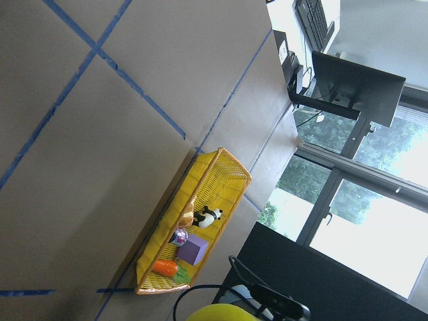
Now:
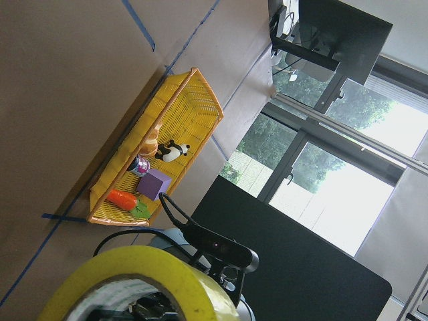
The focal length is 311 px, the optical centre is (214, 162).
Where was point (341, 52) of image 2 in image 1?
[360, 102]
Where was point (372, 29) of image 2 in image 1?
[386, 83]
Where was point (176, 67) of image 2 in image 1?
[205, 146]
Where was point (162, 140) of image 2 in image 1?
[197, 208]
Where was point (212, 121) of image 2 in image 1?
[241, 184]
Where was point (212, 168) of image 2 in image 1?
[247, 222]
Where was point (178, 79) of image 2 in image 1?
[208, 157]
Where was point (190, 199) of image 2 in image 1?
[228, 254]
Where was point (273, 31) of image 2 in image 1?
[292, 88]
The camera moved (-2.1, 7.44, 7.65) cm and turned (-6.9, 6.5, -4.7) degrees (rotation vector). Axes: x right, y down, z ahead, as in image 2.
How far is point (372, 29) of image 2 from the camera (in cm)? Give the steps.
Match in image 1: (386, 83)
Lens distortion: small
With the camera's turn undone = (386, 83) rotated by (6.9, -6.5, 4.7) degrees = (355, 60)
Shift in y = 60 - 29 = 31 px
Pixels from centre = 60 - 162 = -102 px
Depth = (focal length * move down - pixels from centre * move ahead) / shift = (311 * 7.44 - (-102) * 7.65) / 31 = (2313.84 - (-780.3)) / 31 = 3094.14 / 31 = 99.8 cm
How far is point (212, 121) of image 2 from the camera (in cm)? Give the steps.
Match in image 1: (241, 184)
Lens distortion: small
With the camera's turn undone = (241, 184) rotated by (6.9, -6.5, 4.7) degrees = (205, 147)
Shift in y = 147 - 121 = 26 px
Pixels from centre = 147 - 162 = -15 px
Depth = (focal length * move down - pixels from centre * move ahead) / shift = (311 * 7.44 - (-15) * 7.65) / 26 = (2313.84 - (-114.75)) / 26 = 2428.59 / 26 = 93.4 cm
